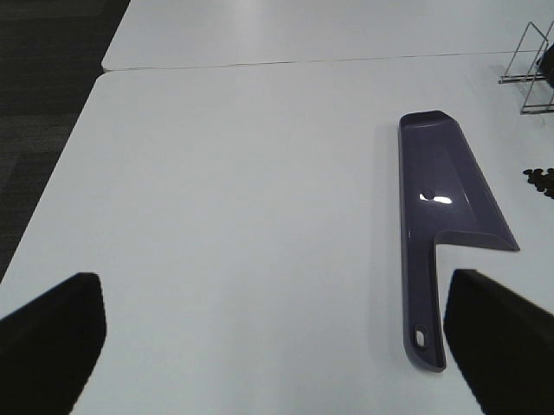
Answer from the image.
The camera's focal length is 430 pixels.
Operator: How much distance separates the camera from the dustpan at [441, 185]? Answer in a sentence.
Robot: The distance between the lens and the dustpan at [441, 185] is 0.475 m.
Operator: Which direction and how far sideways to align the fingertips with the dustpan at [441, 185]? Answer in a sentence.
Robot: The TCP must translate sideways to align with the dustpan at [441, 185], by 0.189 m to the right.
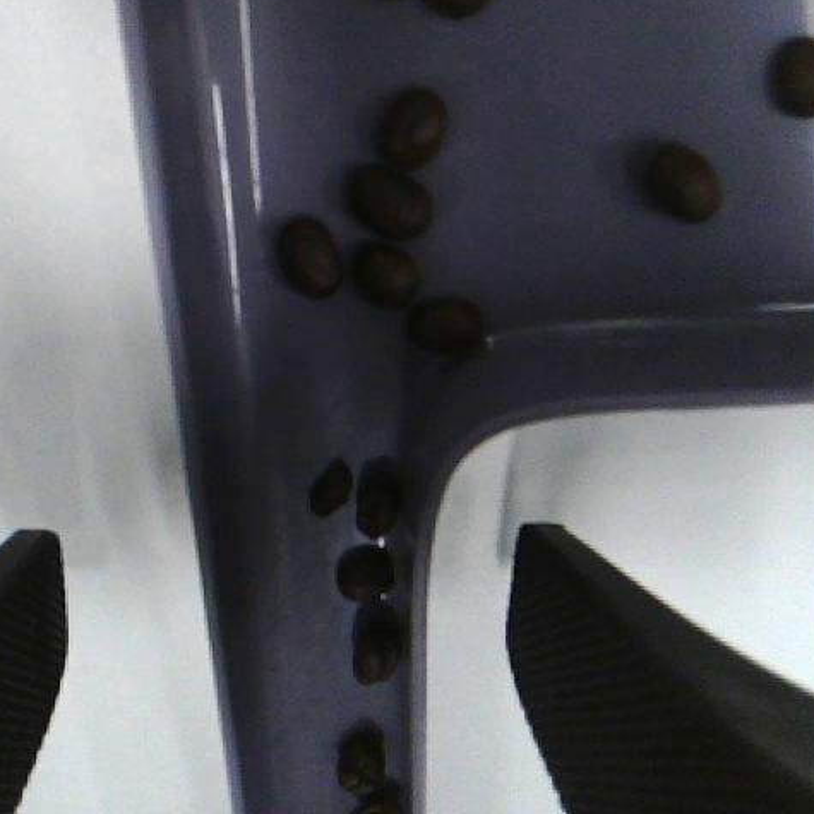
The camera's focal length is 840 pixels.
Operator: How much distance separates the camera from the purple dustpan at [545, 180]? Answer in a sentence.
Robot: The distance between the lens and the purple dustpan at [545, 180] is 0.117 m.
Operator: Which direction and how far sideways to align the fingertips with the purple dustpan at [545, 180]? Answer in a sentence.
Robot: The TCP must translate sideways to align with the purple dustpan at [545, 180], by 0.036 m to the right.
